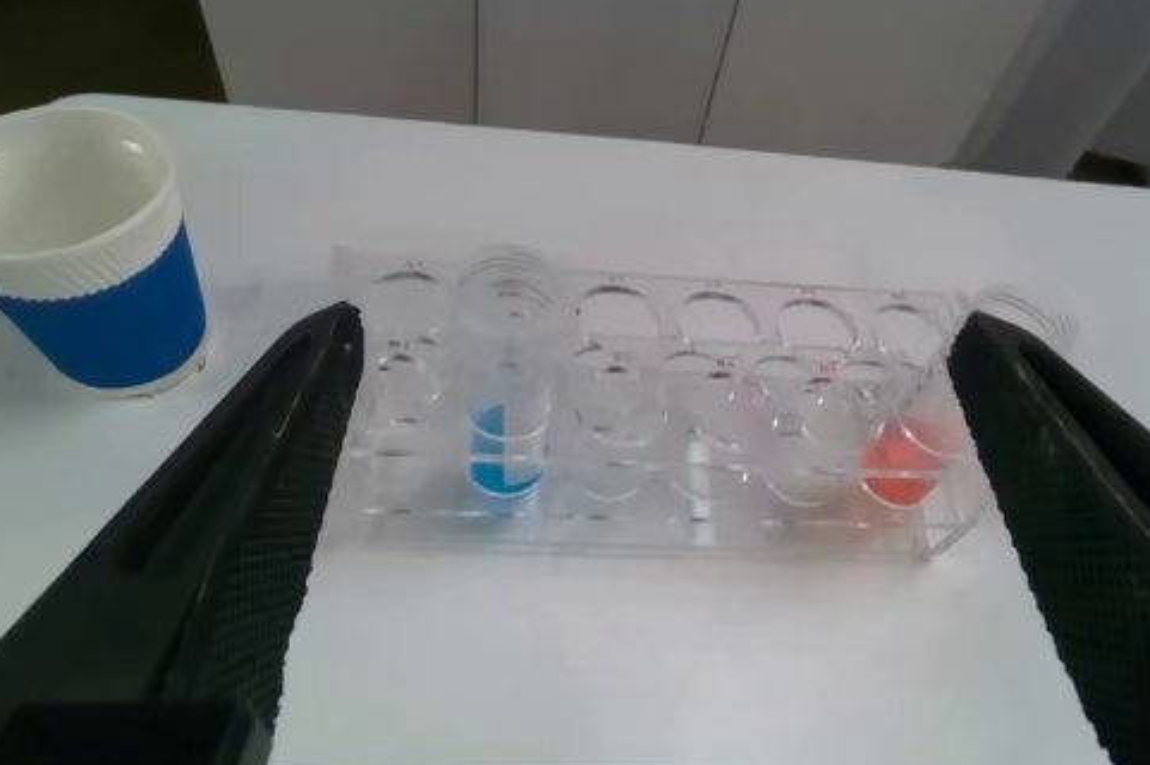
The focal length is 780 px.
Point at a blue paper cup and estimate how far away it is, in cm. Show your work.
Location: (41, 194)
Endpoints: (8, 317), (169, 150)
Size in the image = √((169 - 8)² + (317 - 150)²) = 232 px
Actual size ≈ 7.8 cm
Depth = focal length · actual size / size in the image = 780 · 7.8 / 232 = 26.2 cm
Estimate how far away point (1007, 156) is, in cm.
126.1
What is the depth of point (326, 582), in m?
0.28
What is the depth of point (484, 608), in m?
0.28
